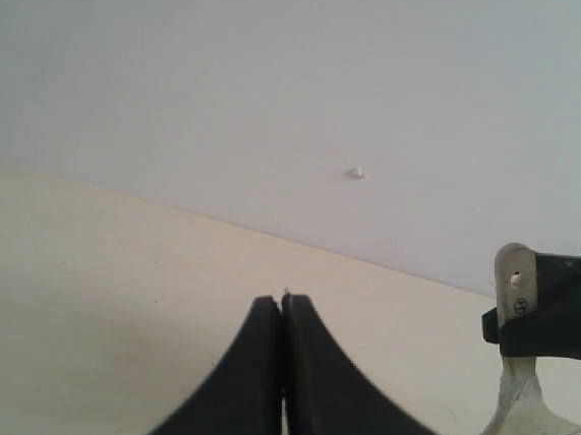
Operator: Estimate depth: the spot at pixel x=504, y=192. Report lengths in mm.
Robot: About 694 millimeters.
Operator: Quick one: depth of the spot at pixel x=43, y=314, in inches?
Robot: That's 16.9 inches.
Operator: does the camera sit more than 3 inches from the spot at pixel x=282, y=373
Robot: yes
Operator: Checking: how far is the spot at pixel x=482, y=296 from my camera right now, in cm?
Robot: Roughly 76.3 centimeters from the viewpoint.
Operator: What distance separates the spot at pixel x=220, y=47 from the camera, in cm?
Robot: That's 59.3 centimeters.
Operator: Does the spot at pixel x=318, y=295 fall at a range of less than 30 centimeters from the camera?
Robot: no
